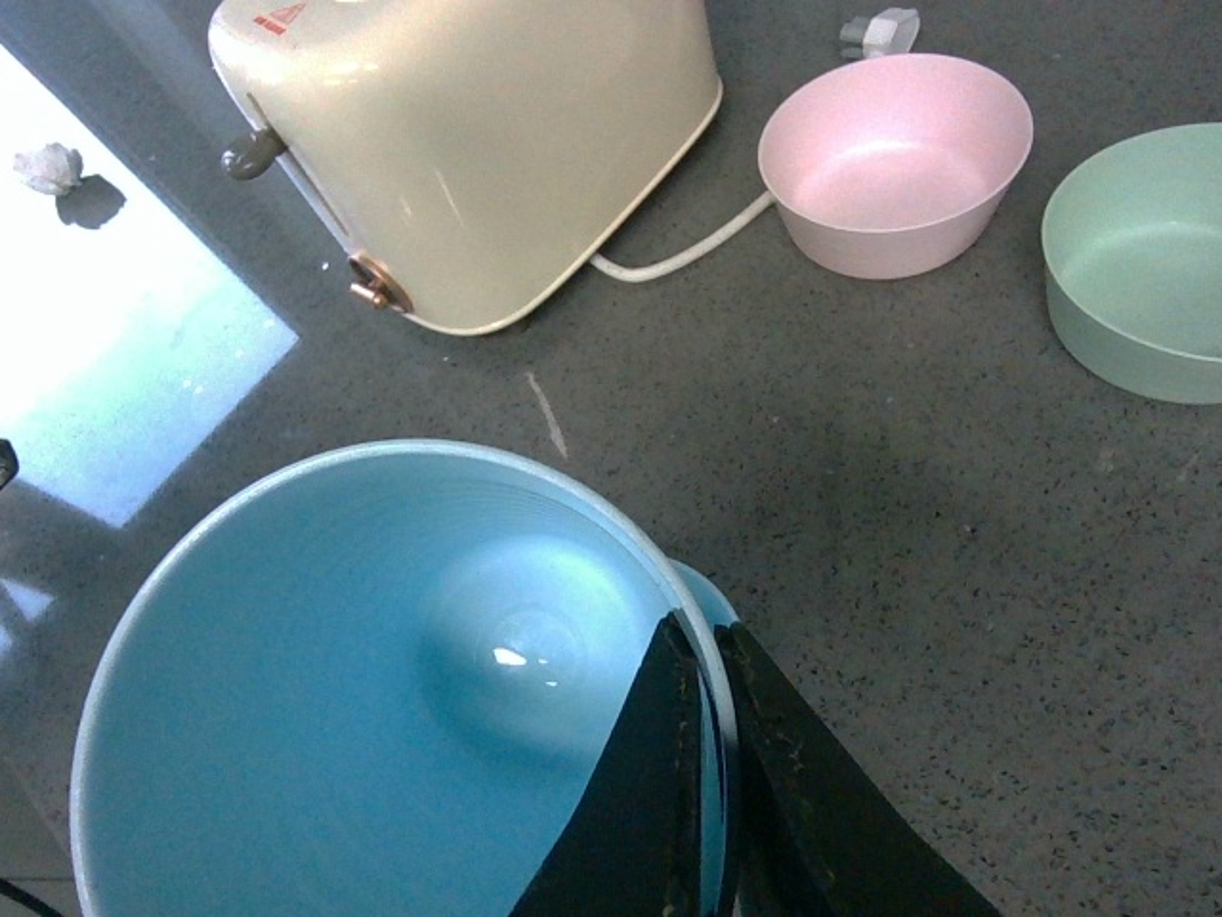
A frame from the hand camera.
Input: Edge to edge, how wide is the pink bowl at (896, 161)?
Output: 0.114 m
Input: Of the held cup and the green bowl at (1146, 258), which is a longer way from the camera?
Output: The green bowl
Input: Please report the distance between the lens and the pink bowl at (896, 161).
Output: 0.380 m
Input: What's the spatial distance between the green bowl at (1146, 258) and the held cup at (365, 707)?
Output: 0.353 m
